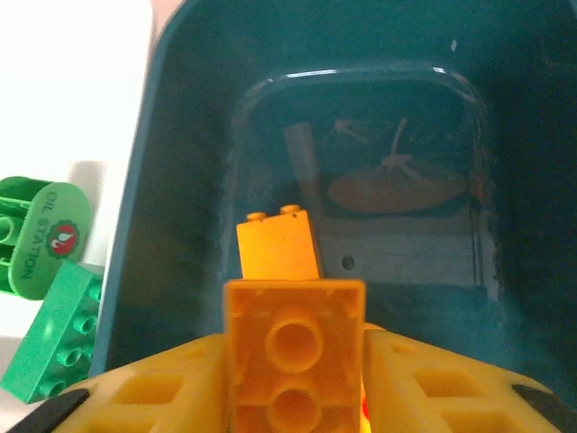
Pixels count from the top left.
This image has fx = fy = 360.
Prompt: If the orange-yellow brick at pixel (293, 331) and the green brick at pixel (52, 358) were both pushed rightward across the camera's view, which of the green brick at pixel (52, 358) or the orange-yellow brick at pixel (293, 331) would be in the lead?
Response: The orange-yellow brick

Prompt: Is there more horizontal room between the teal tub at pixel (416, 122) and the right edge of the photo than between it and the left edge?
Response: No

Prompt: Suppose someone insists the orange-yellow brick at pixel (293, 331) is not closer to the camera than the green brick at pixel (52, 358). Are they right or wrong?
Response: Wrong

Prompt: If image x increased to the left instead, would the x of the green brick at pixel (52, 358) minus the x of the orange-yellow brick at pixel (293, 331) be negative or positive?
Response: Positive

